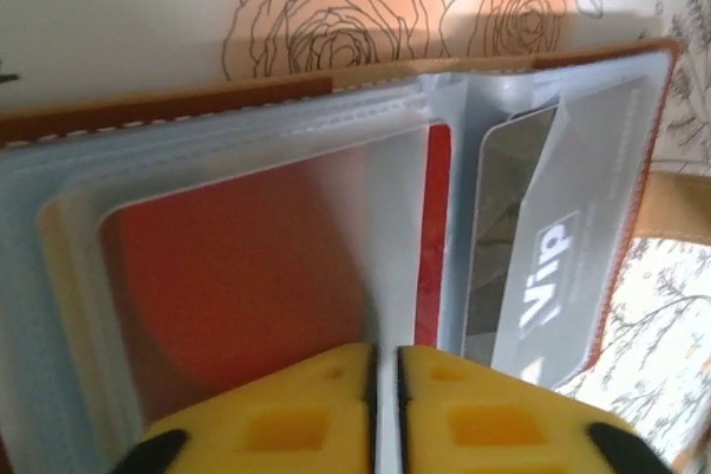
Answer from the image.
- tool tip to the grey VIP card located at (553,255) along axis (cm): 2.9
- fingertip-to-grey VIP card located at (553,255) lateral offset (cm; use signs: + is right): +3.7
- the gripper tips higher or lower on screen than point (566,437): higher
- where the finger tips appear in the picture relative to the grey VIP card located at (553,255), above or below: below
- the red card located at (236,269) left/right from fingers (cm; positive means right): -2.0
